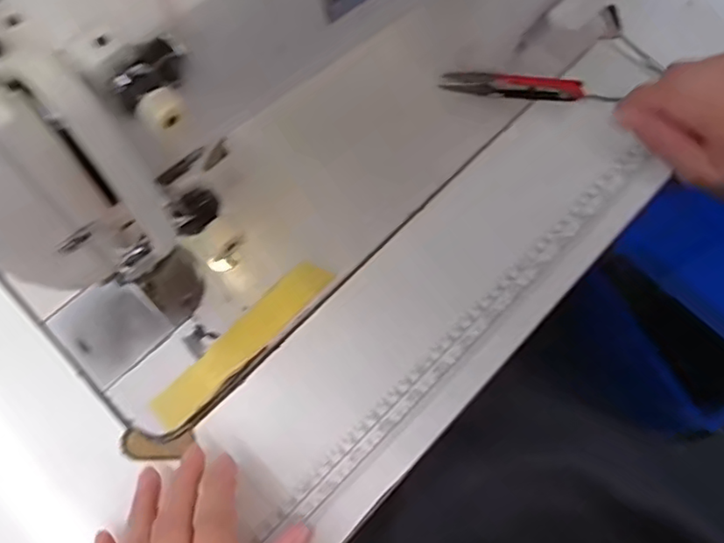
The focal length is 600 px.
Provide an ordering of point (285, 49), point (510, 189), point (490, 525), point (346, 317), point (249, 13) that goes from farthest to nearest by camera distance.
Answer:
point (490, 525), point (510, 189), point (346, 317), point (285, 49), point (249, 13)

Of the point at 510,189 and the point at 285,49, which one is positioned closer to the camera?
the point at 285,49

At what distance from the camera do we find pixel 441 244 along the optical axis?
416 mm

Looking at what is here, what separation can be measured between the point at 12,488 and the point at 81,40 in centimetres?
42.3

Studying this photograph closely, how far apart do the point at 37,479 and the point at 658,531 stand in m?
0.50

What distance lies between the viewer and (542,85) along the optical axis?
0.45 meters

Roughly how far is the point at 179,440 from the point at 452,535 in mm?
247

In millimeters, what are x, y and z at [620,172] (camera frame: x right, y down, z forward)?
(186, -71, 435)

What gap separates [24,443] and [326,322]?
0.976 feet

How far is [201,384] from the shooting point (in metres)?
0.37

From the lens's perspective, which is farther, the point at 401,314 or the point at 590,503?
the point at 590,503

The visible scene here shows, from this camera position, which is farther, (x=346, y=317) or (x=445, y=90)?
(x=445, y=90)

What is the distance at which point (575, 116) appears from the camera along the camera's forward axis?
17.69 inches

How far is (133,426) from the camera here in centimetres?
36.0

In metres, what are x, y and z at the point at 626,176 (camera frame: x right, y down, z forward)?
(0.189, -0.068, 0.433)

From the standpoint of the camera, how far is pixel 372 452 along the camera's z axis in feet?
1.18

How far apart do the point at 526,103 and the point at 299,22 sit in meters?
0.26

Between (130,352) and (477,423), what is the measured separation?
0.936 feet

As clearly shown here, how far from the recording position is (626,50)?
46.5 centimetres

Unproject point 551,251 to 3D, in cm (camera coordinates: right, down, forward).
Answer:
(13.0, -1.3, 41.3)

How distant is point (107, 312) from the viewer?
1.271ft

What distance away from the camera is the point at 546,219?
1.393ft

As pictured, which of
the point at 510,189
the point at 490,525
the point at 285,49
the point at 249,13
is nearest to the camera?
the point at 249,13
